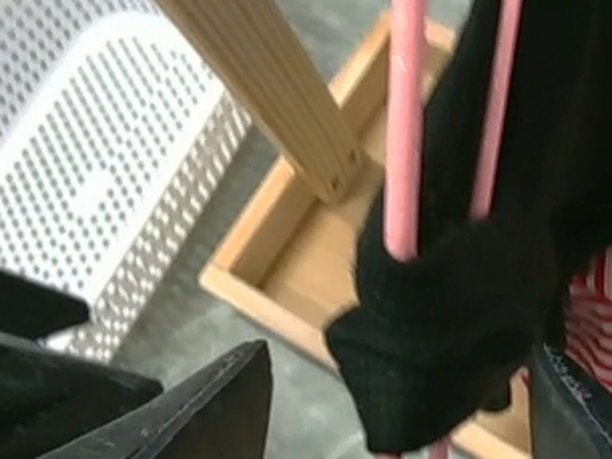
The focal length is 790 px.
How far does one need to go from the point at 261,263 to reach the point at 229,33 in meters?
0.193

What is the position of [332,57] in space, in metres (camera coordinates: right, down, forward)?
(0.022, -0.135, 0.627)

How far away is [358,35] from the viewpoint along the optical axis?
62.5 centimetres

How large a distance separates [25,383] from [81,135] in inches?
17.16

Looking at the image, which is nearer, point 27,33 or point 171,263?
point 171,263

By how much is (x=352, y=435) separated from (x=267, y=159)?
221mm

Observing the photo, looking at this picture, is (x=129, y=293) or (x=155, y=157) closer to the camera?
(x=129, y=293)

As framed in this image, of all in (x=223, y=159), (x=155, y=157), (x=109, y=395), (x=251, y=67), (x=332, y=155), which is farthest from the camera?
(x=155, y=157)

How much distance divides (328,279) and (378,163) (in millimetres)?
93

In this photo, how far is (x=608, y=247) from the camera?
412 mm

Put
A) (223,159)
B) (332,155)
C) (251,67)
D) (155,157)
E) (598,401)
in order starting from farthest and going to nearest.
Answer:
(155,157) > (223,159) > (332,155) > (251,67) > (598,401)

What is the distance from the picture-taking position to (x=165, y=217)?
0.551m

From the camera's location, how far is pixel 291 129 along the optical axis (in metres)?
0.483

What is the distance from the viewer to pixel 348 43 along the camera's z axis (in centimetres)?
62.6

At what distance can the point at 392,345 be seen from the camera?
0.124 meters

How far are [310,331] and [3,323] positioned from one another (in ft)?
0.615

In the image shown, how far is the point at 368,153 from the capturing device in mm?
575

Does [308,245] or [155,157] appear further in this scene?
[155,157]

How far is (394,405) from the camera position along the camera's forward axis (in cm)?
12.5

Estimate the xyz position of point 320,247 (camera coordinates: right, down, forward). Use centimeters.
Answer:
(1.1, 1.3, 56.2)

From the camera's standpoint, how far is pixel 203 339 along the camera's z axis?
572 mm

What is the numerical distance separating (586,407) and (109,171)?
586 millimetres

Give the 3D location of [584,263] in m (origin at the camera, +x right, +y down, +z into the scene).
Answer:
(0.151, 0.018, 0.410)
